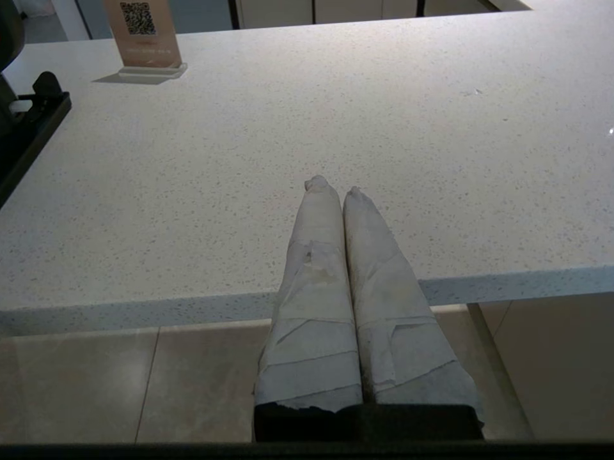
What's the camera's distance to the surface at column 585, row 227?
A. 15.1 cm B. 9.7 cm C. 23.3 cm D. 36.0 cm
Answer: D
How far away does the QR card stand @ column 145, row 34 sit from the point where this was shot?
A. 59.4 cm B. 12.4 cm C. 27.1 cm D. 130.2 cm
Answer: A
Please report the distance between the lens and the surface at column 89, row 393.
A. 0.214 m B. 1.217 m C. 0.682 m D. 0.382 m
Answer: B
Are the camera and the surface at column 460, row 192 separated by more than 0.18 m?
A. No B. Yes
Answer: B
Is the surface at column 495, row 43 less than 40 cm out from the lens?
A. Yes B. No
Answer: B
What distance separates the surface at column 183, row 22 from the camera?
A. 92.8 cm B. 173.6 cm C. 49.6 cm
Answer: B
